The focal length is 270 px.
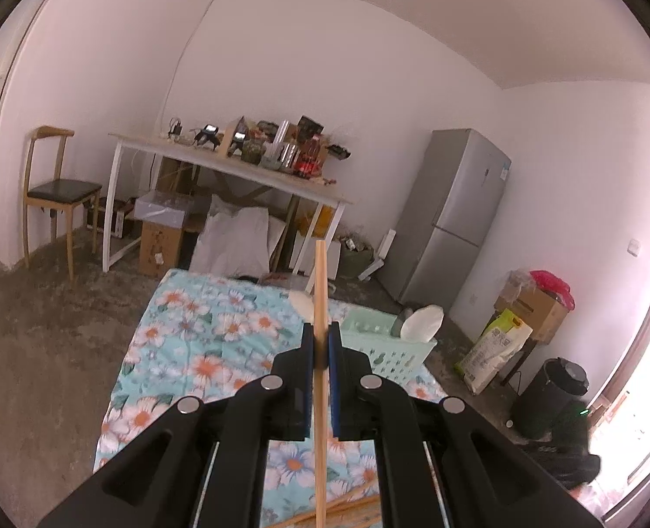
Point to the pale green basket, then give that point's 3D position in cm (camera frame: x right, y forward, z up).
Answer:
[389, 350], at (9.0, 35.0, -11.9)

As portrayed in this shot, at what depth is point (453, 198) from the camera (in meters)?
1.93

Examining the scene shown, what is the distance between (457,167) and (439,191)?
262mm

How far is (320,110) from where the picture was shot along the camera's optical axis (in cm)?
206.7

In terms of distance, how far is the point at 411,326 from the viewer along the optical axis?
13.45 inches

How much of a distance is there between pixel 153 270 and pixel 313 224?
101.5cm

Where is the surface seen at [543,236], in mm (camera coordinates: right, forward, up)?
(1733, 1595, 218)

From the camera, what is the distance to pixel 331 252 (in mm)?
2053

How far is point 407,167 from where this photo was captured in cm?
238.3

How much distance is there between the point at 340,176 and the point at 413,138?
0.84m

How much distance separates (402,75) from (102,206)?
109.36 inches

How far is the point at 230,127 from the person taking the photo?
1.22 metres

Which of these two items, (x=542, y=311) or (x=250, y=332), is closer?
(x=250, y=332)

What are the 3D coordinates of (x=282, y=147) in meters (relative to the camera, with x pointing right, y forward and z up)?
(-0.243, 1.430, 0.670)

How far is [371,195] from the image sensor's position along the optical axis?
2412mm

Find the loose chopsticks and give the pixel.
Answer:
(337, 511)

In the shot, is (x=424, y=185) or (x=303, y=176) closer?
(x=303, y=176)

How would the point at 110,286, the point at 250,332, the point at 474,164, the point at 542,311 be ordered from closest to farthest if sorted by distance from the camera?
1. the point at 250,332
2. the point at 110,286
3. the point at 542,311
4. the point at 474,164

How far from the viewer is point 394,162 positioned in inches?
92.24

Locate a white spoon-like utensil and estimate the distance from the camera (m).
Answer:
(422,322), 0.344 m
